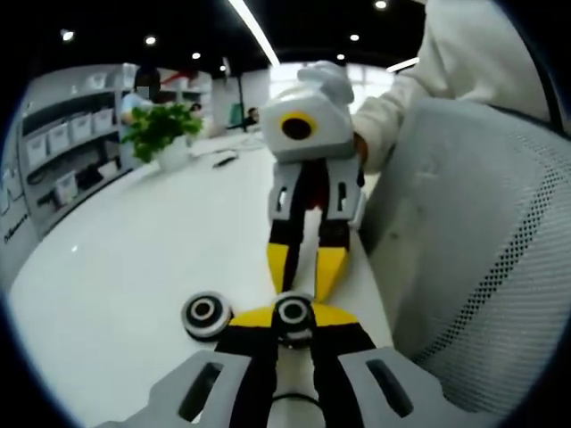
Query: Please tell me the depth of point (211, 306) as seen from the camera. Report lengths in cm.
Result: I'd say 12.2cm.
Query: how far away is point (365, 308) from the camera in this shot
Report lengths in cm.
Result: Approximately 13.6cm.
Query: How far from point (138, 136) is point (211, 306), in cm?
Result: About 73.0cm.
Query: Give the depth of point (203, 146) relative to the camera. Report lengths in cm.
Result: 114.4cm.
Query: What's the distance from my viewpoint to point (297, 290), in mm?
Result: Depth: 159mm.
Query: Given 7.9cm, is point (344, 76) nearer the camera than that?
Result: No.
